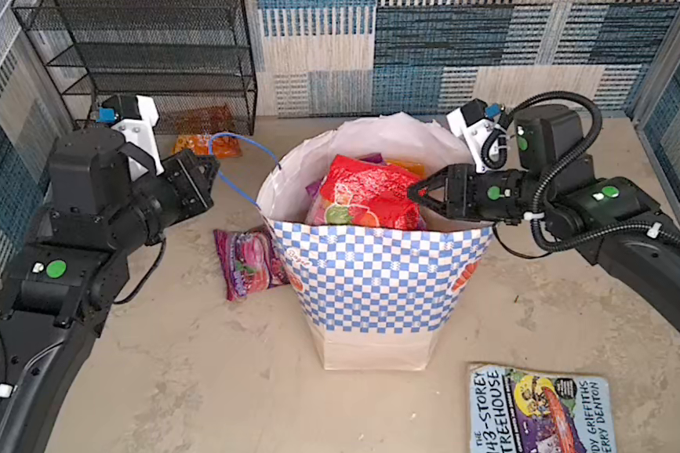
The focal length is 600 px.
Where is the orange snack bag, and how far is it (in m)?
(220, 146), 1.170 m
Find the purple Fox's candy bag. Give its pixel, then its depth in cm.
(251, 264), 98.2 cm
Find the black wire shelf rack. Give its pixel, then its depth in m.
(173, 33), 1.117 m
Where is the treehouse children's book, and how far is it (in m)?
(520, 416), 0.831 m
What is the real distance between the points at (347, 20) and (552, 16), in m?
0.384
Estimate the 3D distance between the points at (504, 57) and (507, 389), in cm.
64.2
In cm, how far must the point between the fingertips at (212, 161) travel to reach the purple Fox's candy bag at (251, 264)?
31.6
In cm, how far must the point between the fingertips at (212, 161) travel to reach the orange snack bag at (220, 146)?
46.8
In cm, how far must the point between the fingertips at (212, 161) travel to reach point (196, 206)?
11.0
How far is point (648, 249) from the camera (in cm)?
53.0
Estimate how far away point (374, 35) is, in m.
1.137
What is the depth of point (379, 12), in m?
1.099
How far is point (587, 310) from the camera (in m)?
0.966
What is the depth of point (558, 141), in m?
0.609
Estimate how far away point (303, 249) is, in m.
0.752
